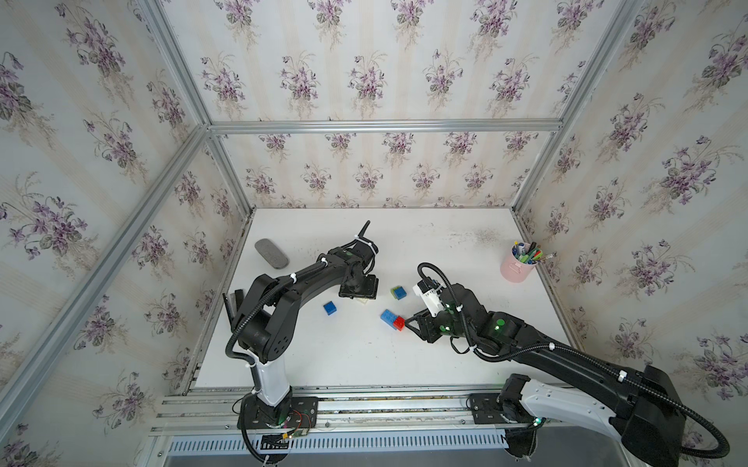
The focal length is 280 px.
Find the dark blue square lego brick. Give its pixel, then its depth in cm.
(400, 292), 93.1 cm
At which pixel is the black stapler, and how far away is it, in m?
(234, 301), 0.914 m
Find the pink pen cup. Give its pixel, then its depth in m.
(513, 271), 0.947 m
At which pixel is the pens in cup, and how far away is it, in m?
(523, 251), 0.964 m
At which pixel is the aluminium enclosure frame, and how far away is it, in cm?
(71, 320), 50.4 cm
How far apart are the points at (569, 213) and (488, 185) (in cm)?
31.7
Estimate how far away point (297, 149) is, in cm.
105.3
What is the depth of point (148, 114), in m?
0.74
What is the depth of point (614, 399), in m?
0.44
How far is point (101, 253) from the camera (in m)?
0.59
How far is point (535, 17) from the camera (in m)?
0.77
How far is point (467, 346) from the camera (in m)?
0.85
